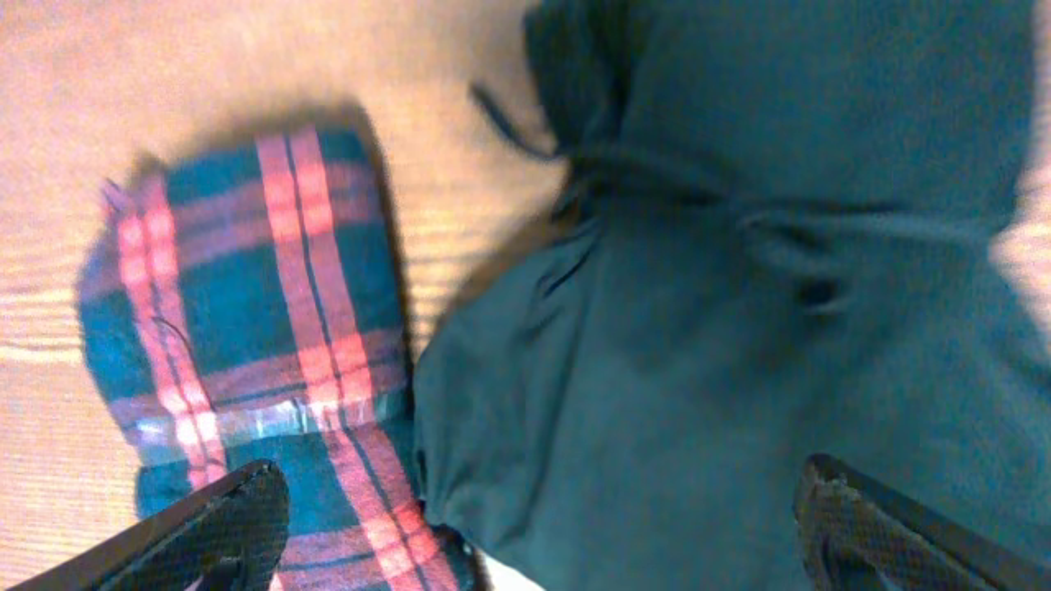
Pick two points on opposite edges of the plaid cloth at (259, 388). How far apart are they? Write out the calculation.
Physical span ≈ 14.2 cm
Endpoints: (118, 423), (404, 353)
Apparent span = √((404 − 118)² + (423 − 353)²) = 294 px
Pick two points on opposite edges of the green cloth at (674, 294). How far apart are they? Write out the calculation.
Physical span ≈ 20.4 cm
Endpoints: (483, 294), (1014, 294)
Apparent span = 1014 − 483 = 531 px
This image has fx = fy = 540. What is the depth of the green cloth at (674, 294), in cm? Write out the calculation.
Depth = focal length × physical span / apparent span = 540 × 20.4 / 531 = 20.7 cm
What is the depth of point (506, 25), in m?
0.26
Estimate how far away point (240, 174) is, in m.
0.24
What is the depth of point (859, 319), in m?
0.20
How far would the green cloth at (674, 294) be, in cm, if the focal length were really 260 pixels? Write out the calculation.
Depth = focal length × physical span / apparent span = 260 × 20.4 / 531 = 10.0 cm
